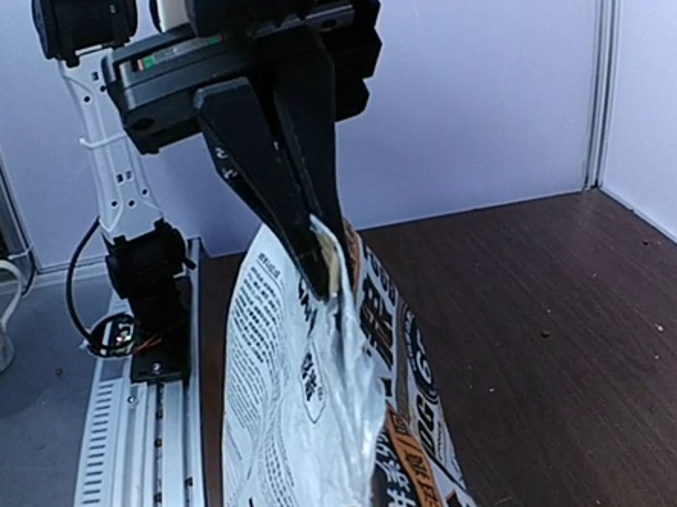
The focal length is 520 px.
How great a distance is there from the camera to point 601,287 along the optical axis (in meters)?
0.61

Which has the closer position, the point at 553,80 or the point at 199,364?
the point at 199,364

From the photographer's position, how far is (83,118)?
1.454 feet

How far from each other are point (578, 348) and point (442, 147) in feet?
1.36

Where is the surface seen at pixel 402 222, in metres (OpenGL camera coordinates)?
(0.106, 0.052, -0.855)

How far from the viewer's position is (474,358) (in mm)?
534

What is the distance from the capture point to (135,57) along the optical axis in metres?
0.16

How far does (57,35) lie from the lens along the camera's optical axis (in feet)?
1.28

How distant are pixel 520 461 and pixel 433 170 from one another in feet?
1.74

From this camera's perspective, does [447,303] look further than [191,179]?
No

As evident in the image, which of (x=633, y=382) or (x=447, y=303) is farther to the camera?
(x=447, y=303)

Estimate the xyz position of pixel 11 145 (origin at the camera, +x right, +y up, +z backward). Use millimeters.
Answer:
(-487, 158, -656)

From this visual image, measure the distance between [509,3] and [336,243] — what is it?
0.73 meters

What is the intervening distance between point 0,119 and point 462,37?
704mm

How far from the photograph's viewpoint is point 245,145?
0.530ft

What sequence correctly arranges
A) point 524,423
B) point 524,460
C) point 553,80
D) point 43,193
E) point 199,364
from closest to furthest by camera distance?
point 524,460 < point 524,423 < point 199,364 < point 43,193 < point 553,80

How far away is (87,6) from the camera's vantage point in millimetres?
397

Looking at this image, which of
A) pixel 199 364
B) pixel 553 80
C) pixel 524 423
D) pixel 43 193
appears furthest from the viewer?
pixel 553 80

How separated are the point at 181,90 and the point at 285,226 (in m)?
0.06

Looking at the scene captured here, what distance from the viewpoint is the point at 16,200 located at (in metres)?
0.70

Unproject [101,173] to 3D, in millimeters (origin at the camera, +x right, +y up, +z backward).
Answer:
(-233, 78, -471)

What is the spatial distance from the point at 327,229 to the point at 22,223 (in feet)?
2.43

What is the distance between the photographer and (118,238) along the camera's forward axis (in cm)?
50.1
